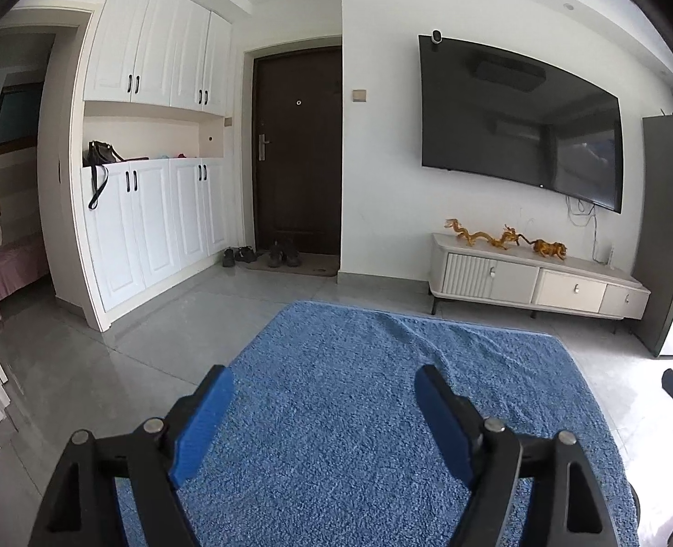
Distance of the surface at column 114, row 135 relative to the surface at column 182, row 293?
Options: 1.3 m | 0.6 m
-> 1.3 m
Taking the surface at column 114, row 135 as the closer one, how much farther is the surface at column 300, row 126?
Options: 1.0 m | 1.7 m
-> 1.0 m
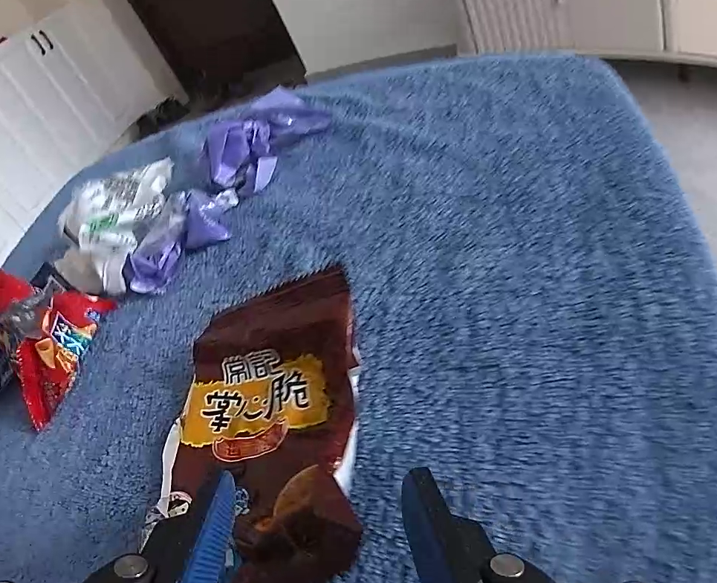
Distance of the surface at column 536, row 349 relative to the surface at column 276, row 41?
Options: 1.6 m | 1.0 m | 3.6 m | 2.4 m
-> 2.4 m
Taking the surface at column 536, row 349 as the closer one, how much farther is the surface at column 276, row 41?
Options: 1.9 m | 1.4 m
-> 1.9 m
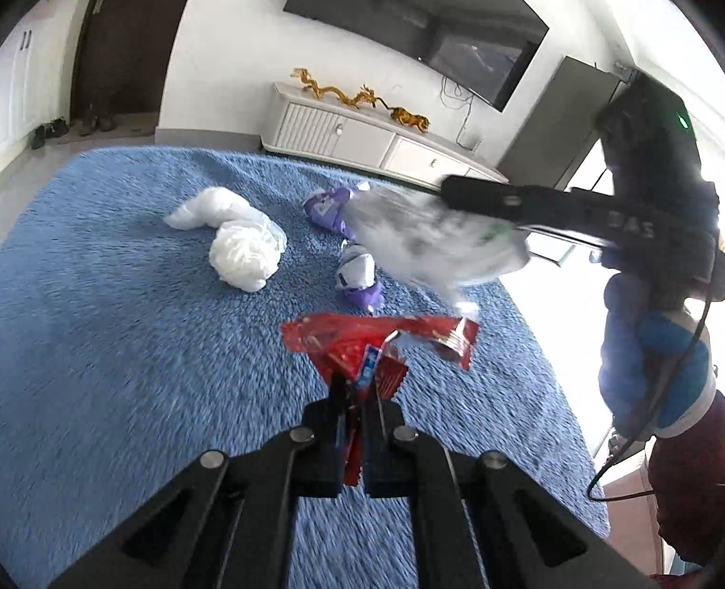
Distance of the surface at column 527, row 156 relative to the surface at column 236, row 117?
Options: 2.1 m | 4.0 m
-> 2.1 m
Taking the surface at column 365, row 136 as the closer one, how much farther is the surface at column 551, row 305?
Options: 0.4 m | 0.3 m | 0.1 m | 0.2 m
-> 0.4 m
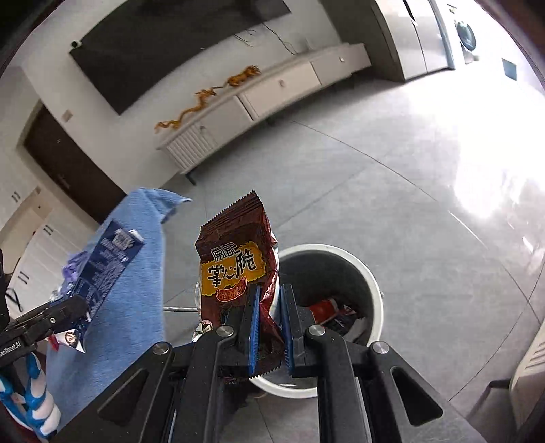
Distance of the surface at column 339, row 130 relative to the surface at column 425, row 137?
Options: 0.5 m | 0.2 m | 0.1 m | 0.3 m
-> 0.5 m
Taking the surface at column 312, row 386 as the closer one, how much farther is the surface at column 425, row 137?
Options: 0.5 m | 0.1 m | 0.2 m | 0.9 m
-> 0.5 m
